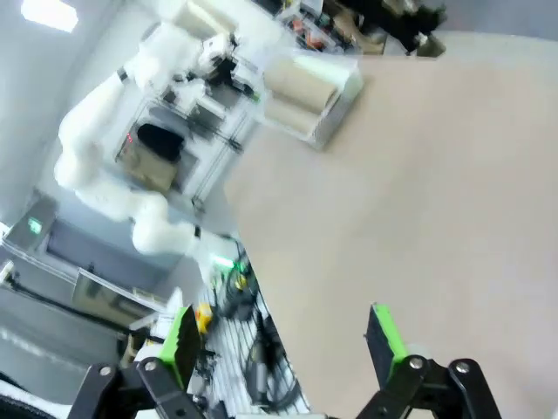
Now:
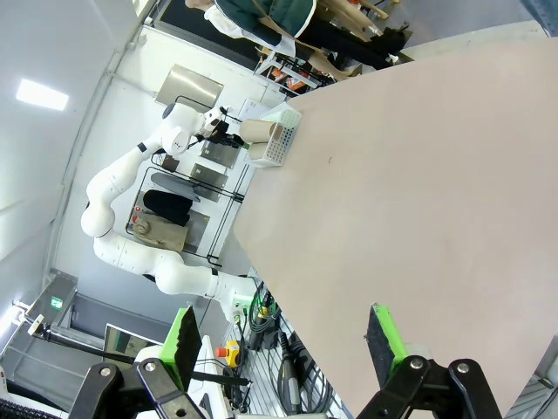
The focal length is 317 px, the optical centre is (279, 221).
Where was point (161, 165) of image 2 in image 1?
[162, 100]
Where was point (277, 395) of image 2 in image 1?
[243, 375]
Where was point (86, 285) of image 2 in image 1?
[68, 210]
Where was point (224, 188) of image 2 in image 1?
[221, 133]
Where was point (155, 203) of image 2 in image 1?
[148, 138]
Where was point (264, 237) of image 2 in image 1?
[256, 208]
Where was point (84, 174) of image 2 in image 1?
[81, 98]
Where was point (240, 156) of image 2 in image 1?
[240, 104]
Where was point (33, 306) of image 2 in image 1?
[11, 230]
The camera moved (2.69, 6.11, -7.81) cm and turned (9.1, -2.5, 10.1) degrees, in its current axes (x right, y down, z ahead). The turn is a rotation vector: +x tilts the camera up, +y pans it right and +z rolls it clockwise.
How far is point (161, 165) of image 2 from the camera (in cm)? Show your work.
In image 1: (162, 100)
Lens distortion: too large to triangulate
Depth by eye ≈ 412.9 cm
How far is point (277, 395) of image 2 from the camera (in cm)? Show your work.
In image 1: (243, 375)
Lens distortion: too large to triangulate
Depth by eye ≈ 81.2 cm
